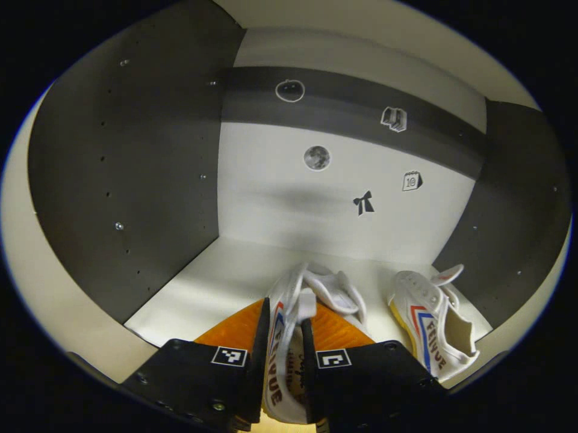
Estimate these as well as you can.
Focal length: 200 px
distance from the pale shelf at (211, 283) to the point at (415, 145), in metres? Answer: approx. 0.358m
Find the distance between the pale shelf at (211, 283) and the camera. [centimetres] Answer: approx. 22.3cm
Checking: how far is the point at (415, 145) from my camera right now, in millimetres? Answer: approx. 218mm
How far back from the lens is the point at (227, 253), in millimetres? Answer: approx. 308mm
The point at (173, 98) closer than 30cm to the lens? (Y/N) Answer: Y
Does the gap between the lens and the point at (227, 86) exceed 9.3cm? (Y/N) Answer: Y
